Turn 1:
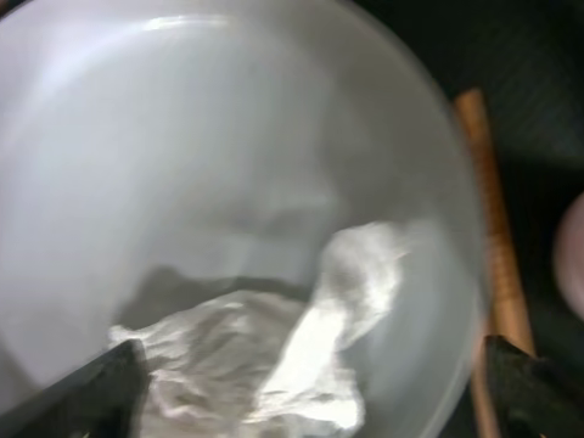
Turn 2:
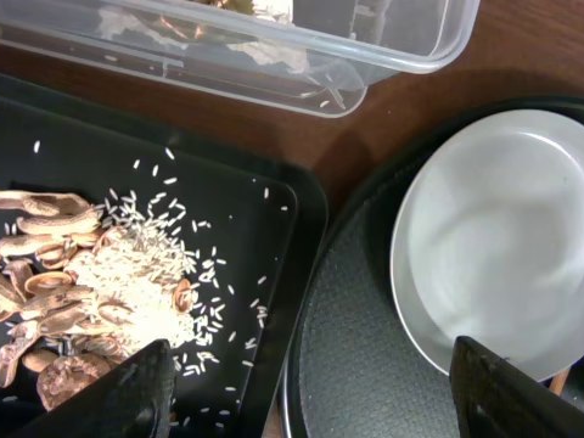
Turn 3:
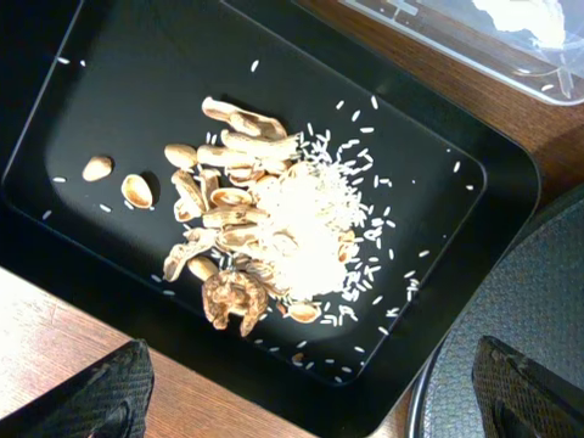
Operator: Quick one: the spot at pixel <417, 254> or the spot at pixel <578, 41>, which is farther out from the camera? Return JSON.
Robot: {"answer": "spot at pixel <417, 254>"}
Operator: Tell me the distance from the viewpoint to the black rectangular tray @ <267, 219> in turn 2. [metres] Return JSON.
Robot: {"answer_m": 0.247}
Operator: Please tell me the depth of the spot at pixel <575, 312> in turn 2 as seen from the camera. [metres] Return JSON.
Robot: {"answer_m": 0.282}
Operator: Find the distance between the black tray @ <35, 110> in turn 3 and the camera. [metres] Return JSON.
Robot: {"answer_m": 0.238}
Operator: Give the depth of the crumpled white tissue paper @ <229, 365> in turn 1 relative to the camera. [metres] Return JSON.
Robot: {"answer_m": 0.136}
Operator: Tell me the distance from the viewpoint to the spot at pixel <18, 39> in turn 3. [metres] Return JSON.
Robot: {"answer_m": 0.207}
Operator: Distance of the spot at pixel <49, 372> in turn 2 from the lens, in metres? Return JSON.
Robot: {"answer_m": 0.218}
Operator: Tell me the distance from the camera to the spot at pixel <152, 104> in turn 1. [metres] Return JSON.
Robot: {"answer_m": 0.146}
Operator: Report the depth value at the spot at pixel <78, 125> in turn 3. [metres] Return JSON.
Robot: {"answer_m": 0.237}
